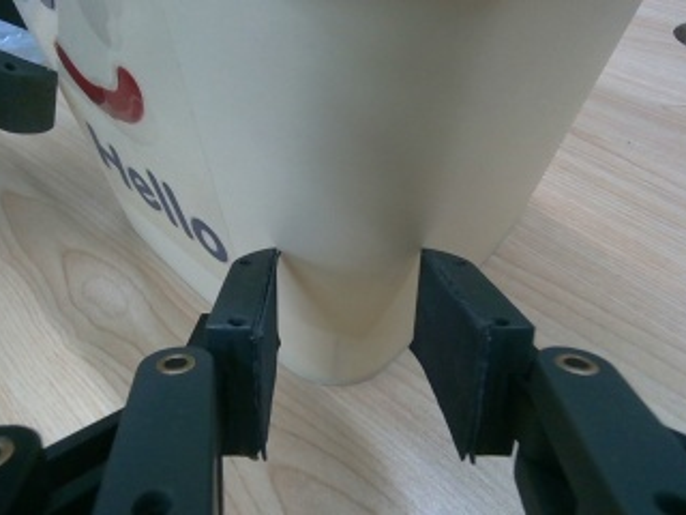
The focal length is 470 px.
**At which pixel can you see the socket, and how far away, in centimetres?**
This image doesn't seem to have a socket in it.

